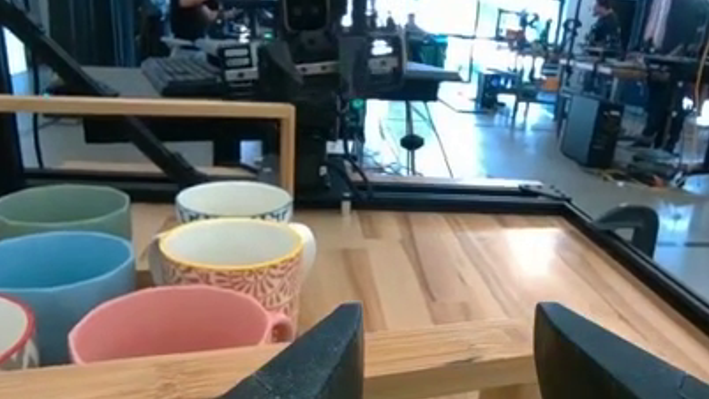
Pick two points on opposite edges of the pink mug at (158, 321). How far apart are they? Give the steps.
True size: about 9.1 cm
Endpoints: (73, 330), (265, 310)
Apparent size = sqrt((265 - 73)^2 + (330 - 310)^2) = 193 px
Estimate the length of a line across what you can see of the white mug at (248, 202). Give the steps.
True size: about 8.4 cm
Endpoints: (177, 202), (291, 202)
Apparent size = 291 - 177 = 114 px
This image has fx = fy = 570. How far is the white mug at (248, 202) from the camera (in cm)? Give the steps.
Depth = focal length * true size / apparent size = 570 * 8.4 / 114 = 42.0 cm
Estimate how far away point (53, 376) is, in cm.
13.1
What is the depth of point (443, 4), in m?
4.63
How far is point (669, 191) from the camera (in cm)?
414.3
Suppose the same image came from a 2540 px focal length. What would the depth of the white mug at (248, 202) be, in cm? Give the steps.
Depth = focal length * true size / apparent size = 2540 * 8.4 / 114 = 187.2 cm
